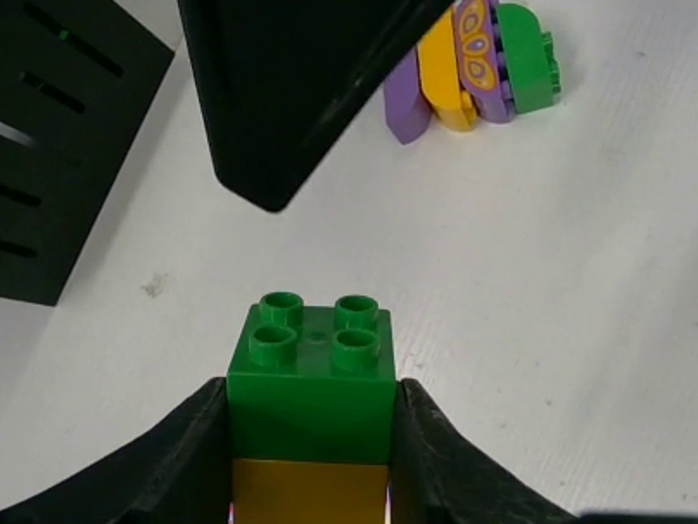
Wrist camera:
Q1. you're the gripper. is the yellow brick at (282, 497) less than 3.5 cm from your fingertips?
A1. yes

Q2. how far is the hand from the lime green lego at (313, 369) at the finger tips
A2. It's 2.5 cm.

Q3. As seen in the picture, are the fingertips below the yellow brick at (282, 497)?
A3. No.

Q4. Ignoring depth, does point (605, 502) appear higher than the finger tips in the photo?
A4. No.

